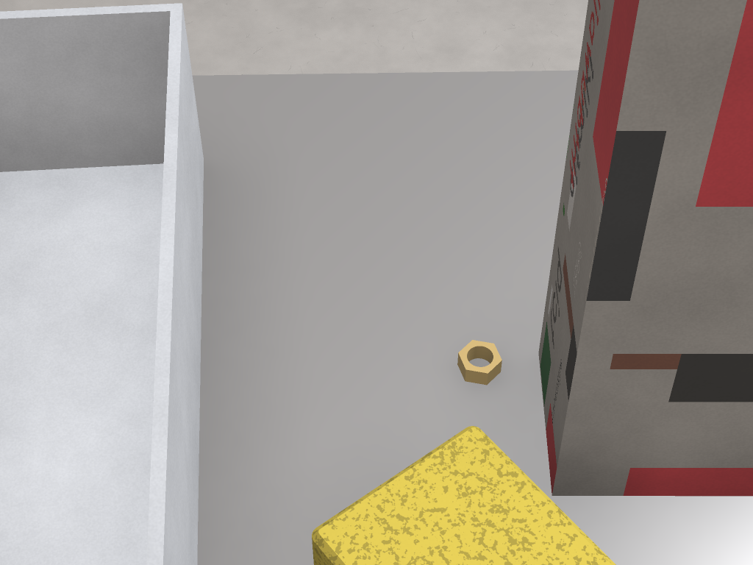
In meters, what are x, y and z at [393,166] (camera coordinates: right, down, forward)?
(0.007, -0.044, 0.527)

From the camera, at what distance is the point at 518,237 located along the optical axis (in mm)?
502

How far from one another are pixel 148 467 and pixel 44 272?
0.094 m

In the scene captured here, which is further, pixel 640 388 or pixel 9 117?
pixel 9 117

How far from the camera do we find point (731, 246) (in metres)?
0.342

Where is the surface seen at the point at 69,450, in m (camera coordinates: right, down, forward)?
(-0.098, 0.054, 0.439)

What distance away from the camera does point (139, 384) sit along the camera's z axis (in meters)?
0.456

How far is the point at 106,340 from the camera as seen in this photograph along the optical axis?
46.8 cm

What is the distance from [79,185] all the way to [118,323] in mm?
70

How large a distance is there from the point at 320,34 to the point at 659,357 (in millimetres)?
1448

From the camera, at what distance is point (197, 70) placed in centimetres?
173.0

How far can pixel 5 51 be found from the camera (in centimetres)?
47.8

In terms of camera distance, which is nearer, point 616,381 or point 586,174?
point 586,174

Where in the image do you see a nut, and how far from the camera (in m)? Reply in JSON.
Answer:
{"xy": [482, 353], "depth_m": 0.464}

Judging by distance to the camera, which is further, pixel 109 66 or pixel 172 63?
pixel 109 66

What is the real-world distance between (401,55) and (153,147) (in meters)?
1.258

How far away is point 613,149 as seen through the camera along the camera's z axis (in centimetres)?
31.7

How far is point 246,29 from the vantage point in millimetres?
1782
